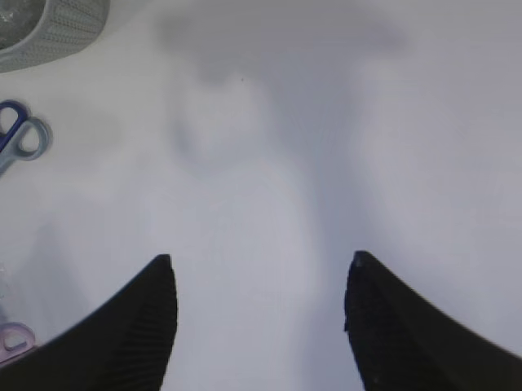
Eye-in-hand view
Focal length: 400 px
**Question:** The gripper needs to line up with the scissors at (11, 151); what side-to-side move does that take?
**Answer:** Looks like 8 inches to the left.

**Question:** If we only count the gripper's forward direction, how far is the scissors at (11, 151) from the fingertips?
**Answer:** Something like 8 inches.

